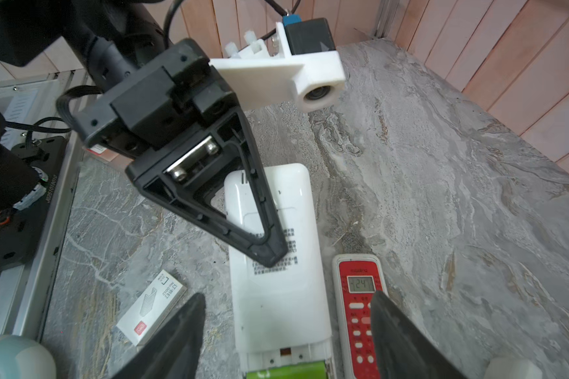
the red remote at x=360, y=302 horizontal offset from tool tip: 3.0 inches to the right.
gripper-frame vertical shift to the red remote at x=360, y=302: 4.5 inches down.
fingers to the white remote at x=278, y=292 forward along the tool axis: 0.8 inches.
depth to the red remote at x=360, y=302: 8.6 inches.
